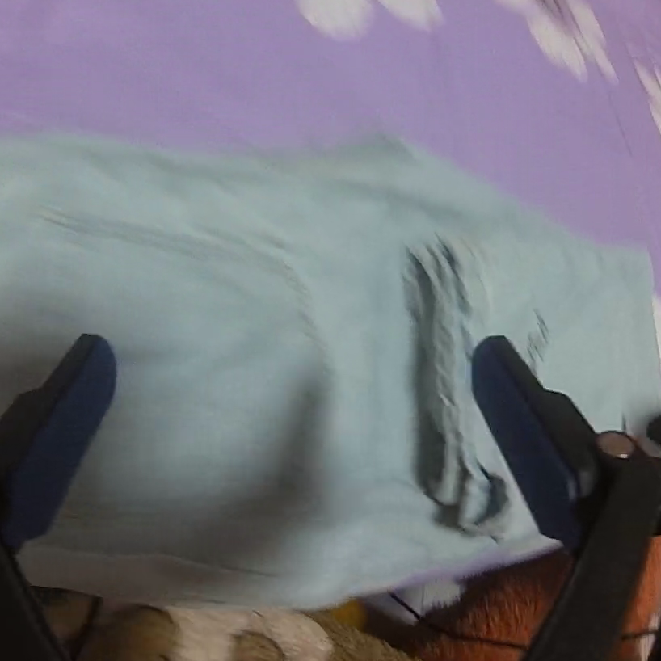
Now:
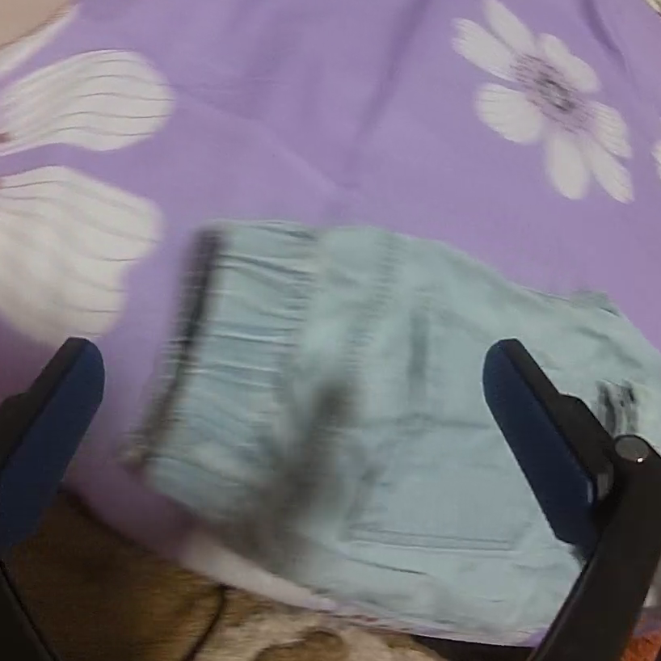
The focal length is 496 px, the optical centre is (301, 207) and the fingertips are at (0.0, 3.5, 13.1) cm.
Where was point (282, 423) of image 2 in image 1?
out of view
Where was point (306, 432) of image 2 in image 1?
out of view
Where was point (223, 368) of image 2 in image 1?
out of view
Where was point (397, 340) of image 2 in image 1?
[19, 271]
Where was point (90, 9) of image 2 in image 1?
out of view
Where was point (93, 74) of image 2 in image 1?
out of view
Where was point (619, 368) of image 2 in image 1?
[430, 225]
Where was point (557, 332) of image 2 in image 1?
[308, 202]
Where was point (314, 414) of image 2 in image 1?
out of view
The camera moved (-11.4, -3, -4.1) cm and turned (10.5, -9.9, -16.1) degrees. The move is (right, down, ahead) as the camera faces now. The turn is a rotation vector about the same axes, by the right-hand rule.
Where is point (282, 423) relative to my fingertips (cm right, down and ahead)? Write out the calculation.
In image 1: out of view, so can't triangulate
Estimated depth ≈ 15.6 cm
Right of the camera ≈ -0.6 cm
Down from the camera ≈ 7.3 cm
Offset = (right, down, depth) - fingertips = (-0.6, 7.3, 15.6) - (0.0, 3.5, 13.1) = (-0.6, 3.8, 2.5) cm
Would the fingertips close on that exact spot? no
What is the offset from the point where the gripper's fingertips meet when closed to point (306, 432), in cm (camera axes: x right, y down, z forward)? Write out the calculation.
In image 1: out of view, so can't triangulate
Estimated depth ≈ 15.9 cm
Right of the camera ≈ 0.2 cm
Down from the camera ≈ 7.8 cm
Offset = (right, down, depth) - fingertips = (0.2, 7.8, 15.9) - (0.0, 3.5, 13.1) = (0.2, 4.3, 2.8) cm
Would the fingertips close on that exact spot? no
